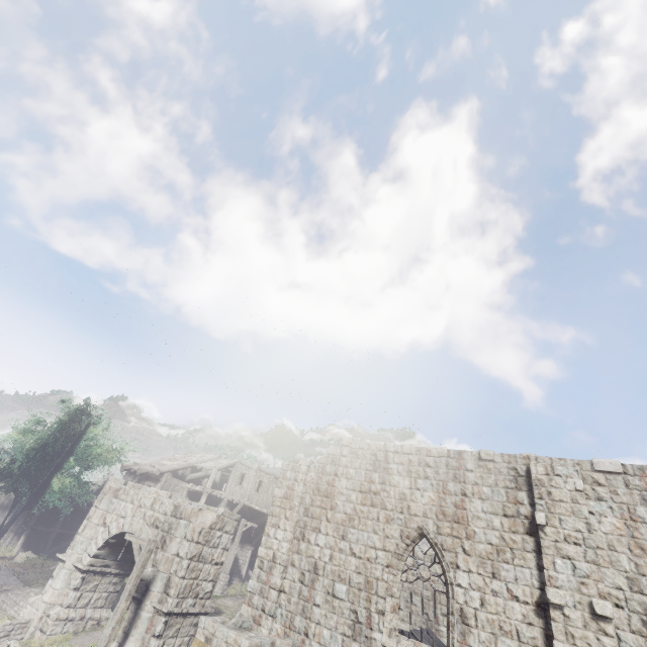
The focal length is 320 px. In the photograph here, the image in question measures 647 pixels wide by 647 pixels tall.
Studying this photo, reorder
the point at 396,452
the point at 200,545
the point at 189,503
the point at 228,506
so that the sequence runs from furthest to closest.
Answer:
the point at 228,506 > the point at 189,503 > the point at 200,545 > the point at 396,452

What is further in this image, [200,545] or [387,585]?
[200,545]

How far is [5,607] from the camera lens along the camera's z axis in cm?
1611

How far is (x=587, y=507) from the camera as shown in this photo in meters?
9.52

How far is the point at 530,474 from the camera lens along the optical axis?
1066 centimetres

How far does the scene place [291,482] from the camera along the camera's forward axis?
45.7ft

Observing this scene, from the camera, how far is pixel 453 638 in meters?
9.16

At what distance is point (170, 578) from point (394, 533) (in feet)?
31.6

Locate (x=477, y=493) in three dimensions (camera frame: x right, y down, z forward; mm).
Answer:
(5216, 5763, 10945)

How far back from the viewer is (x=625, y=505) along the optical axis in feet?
30.2

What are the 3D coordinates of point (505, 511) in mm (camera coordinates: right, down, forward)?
(5821, 5983, 10320)

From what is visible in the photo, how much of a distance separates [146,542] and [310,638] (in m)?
7.02

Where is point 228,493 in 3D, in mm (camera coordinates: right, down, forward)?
(-8081, 14563, 27656)

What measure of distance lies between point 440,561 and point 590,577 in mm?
3944

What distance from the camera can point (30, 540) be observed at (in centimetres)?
3209

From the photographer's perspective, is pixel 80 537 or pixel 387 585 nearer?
pixel 387 585

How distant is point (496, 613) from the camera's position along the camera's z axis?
907 cm

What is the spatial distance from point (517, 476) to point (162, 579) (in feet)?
47.4

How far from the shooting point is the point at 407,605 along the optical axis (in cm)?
1752

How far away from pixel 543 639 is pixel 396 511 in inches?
187

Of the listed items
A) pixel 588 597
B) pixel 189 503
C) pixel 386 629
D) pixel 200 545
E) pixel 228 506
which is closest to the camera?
pixel 588 597

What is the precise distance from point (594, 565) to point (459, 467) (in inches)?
159

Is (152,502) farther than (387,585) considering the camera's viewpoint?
Yes
